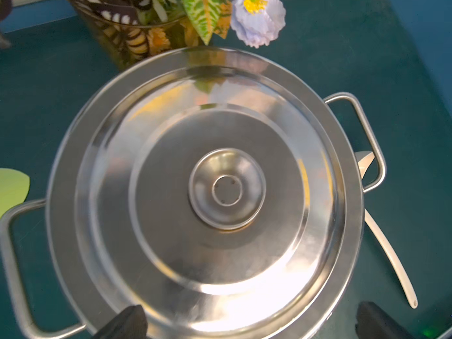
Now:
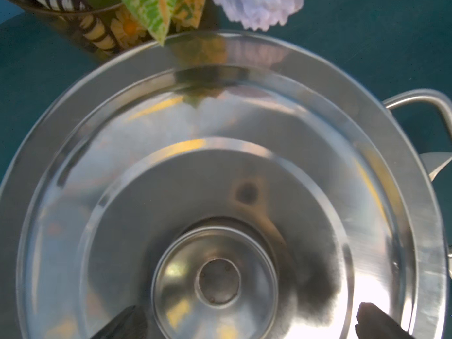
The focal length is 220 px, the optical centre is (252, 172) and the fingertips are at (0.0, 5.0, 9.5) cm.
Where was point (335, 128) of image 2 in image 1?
[297, 108]
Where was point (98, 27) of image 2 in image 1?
[140, 37]
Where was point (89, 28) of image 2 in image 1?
[134, 37]
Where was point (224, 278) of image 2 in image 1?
[231, 188]
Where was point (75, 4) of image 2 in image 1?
[130, 20]
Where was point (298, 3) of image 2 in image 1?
[275, 36]
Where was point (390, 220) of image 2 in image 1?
[328, 161]
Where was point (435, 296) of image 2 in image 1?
[357, 210]
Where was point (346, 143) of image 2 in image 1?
[303, 117]
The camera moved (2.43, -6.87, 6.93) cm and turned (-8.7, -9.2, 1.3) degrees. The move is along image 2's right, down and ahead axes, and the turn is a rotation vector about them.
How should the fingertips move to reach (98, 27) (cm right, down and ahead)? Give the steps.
Match in image 1: (140, 37)
Lens distortion: small
Without the rotation = (140, 37) rotated by (8.7, 9.2, -1.3) degrees = (169, 0)
Disparity in x = 169 − 98 = 71 px
Pixels from centre = 169 − 252 = -83 px
Depth = (focal length × move right − pixels from centre × move ahead) / disparity = (220 × 2.43 − (-83) × 6.93) / 71 = (534.6 − (-575.19)) / 71 = 1109.79 / 71 = 15.6 cm
Right of the camera ≈ -11.0 cm
Down from the camera ≈ -9.6 cm
From the fingertips = (right, down, depth) − fingertips = (-11.0, -9.6, 15.6) − (0.0, 5.0, 9.5) = (-11.0, -14.6, 6.1) cm
Would closing now pinch that exact spot? no
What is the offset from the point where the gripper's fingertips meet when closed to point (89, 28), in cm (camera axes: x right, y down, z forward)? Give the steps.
Match in image 1: (134, 37)
Lens distortion: small
Without the rotation = (134, 37) rotated by (8.7, 9.2, -1.3) degrees = (163, 1)
Disparity in x = 163 − 89 = 74 px
Pixels from centre = 163 − 252 = -89 px
Depth = (focal length × move right − pixels from centre × move ahead) / disparity = (220 × 2.43 − (-89) × 6.93) / 74 = (534.6 − (-616.77)) / 74 = 1151.37 / 74 = 15.6 cm
Right of the camera ≈ -11.6 cm
Down from the camera ≈ -9.6 cm
From the fingertips = (right, down, depth) − fingertips = (-11.6, -9.6, 15.6) − (0.0, 5.0, 9.5) = (-11.6, -14.6, 6.1) cm
Would closing now pinch that exact spot? no
